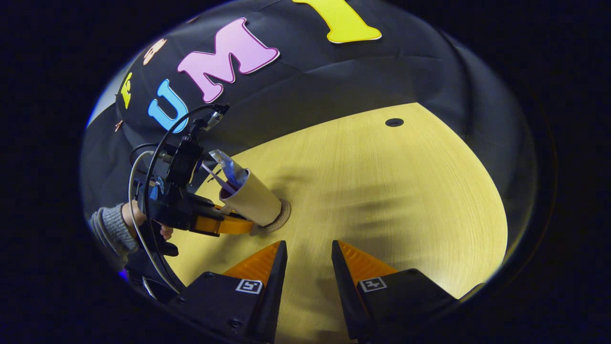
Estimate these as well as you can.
Tell me the distance from the viewpoint to the yellow wooden table @ [391, 201]. (in millimeters)

208 millimetres or so.

Camera-to-cup @ [251, 198] range, in millimeters?

It's roughly 242 millimetres from the lens.

Which is more close to camera, pixel [376, 190] or the round coaster @ [281, 216]?

Pixel [376, 190] sits closer.

Depth of pixel [286, 137] from the viewer, in millimeters?

That's 600 millimetres.

Pixel [317, 140] — depth, in millimeters?

Its depth is about 461 millimetres.

How far off is pixel [386, 218] from whoever took this picture, in millimeters?

About 195 millimetres.

How far is pixel [416, 242] from where the picture was taken, in millimeters?

Its depth is about 143 millimetres.

camera to pixel [270, 96] distance pls
(in millimeters)

457 millimetres from the camera.

